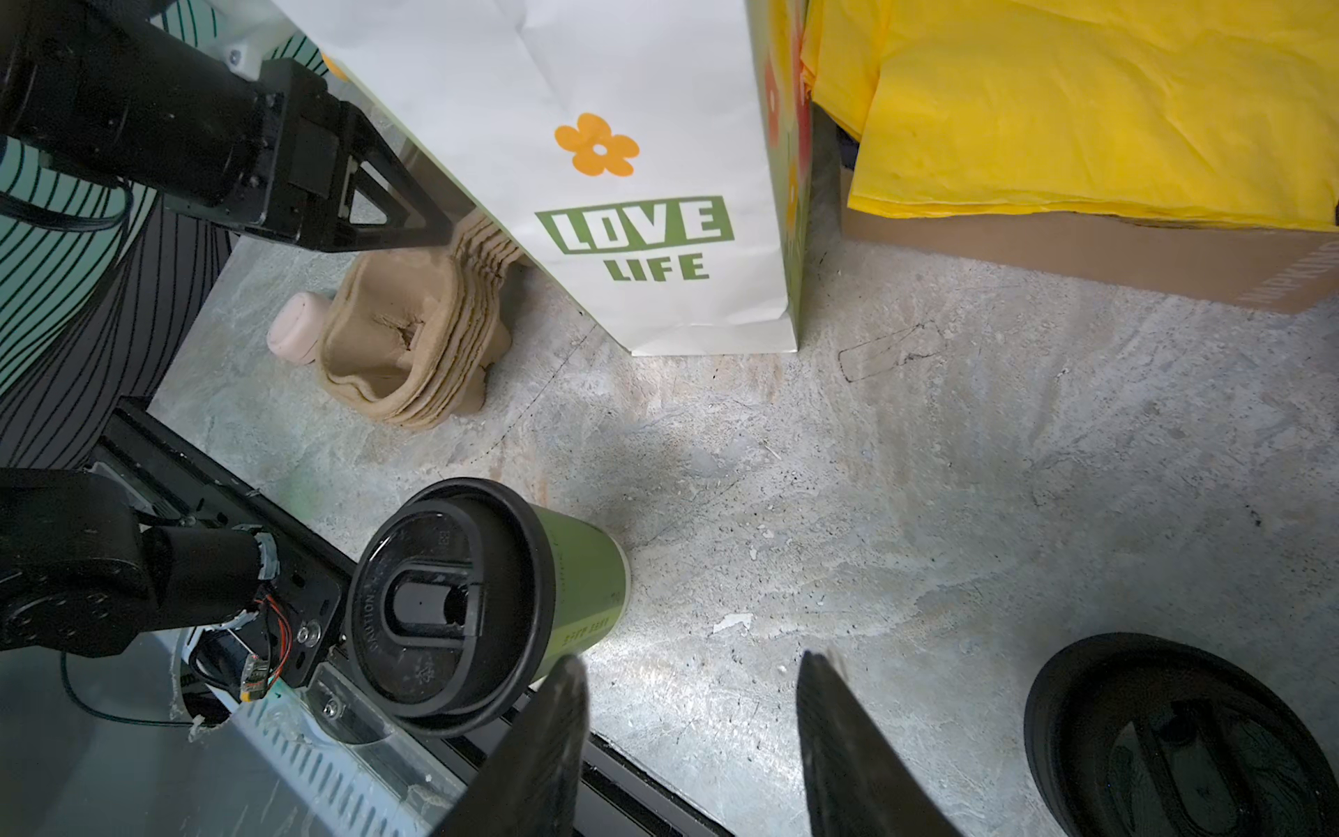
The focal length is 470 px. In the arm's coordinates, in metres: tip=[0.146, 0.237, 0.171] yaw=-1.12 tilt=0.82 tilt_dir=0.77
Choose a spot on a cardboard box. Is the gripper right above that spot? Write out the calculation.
Cardboard box: at (1086, 246)
Going straight down, the gripper lands at: (787, 610)
Error right in the picture ≈ 0.155 m
Error up in the picture ≈ 0.156 m
Picture right, in the arm's axes = (cos(yaw), sin(yaw)) = (cos(-1.12), sin(-1.12)) = (0.436, -0.900)
Picture up, in the arm's axes = (-sin(yaw), cos(yaw)) = (0.900, 0.436)
Move = error right × picture right + error up × picture up = 0.155 × (0.436, -0.900) + 0.156 × (0.900, 0.436) = (0.208, -0.071) m
Goal = tip + move = (0.146, 0.237) + (0.208, -0.071) = (0.354, 0.166) m
Length of the move = √(0.208² + (-0.071)²) = 0.220 m
Lined up (within 0.02 m)? 0.220 ≥ 0.02, so no
